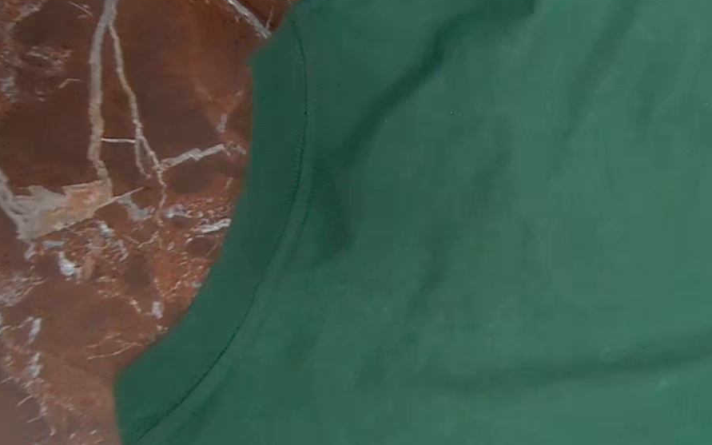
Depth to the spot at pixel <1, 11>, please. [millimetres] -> The camera is 259 millimetres from the spot at pixel <1, 11>.
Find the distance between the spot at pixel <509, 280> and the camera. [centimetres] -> The spot at pixel <509, 280> sits about 26.4 centimetres away.
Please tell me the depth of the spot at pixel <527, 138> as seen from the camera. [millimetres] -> Looks like 277 millimetres.
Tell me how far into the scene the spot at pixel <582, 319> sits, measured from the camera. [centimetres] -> Around 26.5 centimetres.
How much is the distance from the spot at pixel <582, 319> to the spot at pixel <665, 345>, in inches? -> It comes to 2.0 inches.
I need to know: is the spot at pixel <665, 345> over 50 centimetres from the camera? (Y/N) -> N
